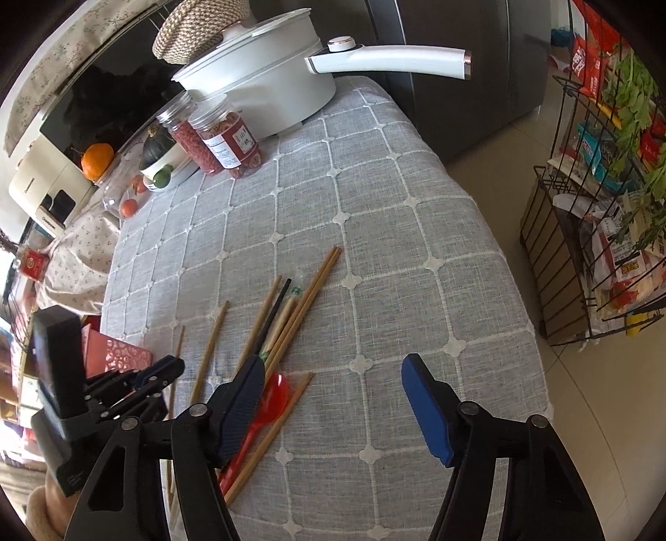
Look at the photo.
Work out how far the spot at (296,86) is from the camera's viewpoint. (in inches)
Depth: 10.3 inches.

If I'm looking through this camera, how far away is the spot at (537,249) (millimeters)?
The depth is 374 millimeters.

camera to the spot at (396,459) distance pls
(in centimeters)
Roughly 15.0 centimeters from the viewpoint.

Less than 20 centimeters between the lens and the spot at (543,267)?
No

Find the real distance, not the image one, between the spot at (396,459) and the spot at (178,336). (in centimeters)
Close to 25.4 centimeters.

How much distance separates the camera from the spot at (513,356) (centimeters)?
15.1 centimeters from the camera.

